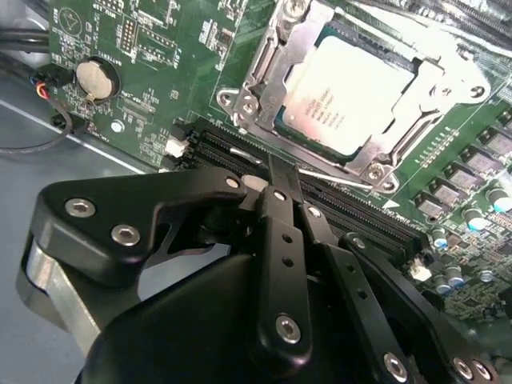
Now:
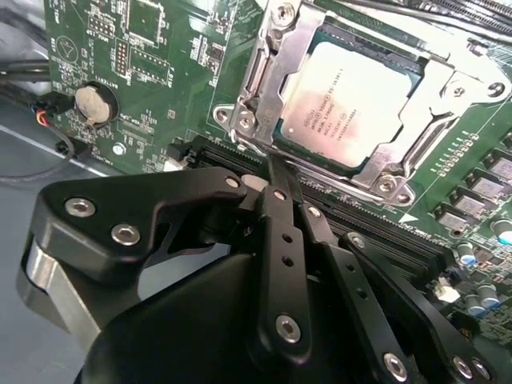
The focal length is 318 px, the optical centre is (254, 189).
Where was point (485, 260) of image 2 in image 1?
[454, 244]
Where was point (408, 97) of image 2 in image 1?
[402, 93]
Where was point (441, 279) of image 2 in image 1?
[416, 260]
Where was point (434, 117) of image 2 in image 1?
[423, 113]
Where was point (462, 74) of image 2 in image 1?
[450, 75]
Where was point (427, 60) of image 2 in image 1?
[421, 61]
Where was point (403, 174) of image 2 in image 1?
[391, 164]
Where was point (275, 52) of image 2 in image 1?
[283, 42]
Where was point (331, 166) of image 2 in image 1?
[326, 152]
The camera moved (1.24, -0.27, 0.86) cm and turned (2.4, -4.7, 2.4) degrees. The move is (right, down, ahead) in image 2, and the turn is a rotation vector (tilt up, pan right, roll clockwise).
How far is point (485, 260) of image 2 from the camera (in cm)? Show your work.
Match in image 1: (454, 244)
Lens distortion: small
With the camera's turn undone = (454, 244) rotated by (-2.4, 4.7, -2.4) degrees = (497, 252)
Shift in x = 497 - 485 = 12 px
Pixels from centre = 497 - 254 = 243 px
Depth = (focal length * move right - pixels from centre * move ahead) / shift = (318 * 1.24 - 243 * 0.86) / 12 = (394.32 - 208.98) / 12 = 185.34 / 12 = 15.4 cm
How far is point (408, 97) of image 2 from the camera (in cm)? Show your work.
Match in image 1: (402, 93)
Lens distortion: small
With the camera's turn undone = (402, 93) rotated by (-2.4, 4.7, -2.4) degrees = (429, 97)
Shift in x = 429 - 408 = 21 px
Pixels from centre = 429 - 254 = 175 px
Depth = (focal length * move right - pixels from centre * move ahead) / shift = (318 * 1.24 - 175 * 0.86) / 21 = (394.32 - 150.5) / 21 = 243.82 / 21 = 11.6 cm
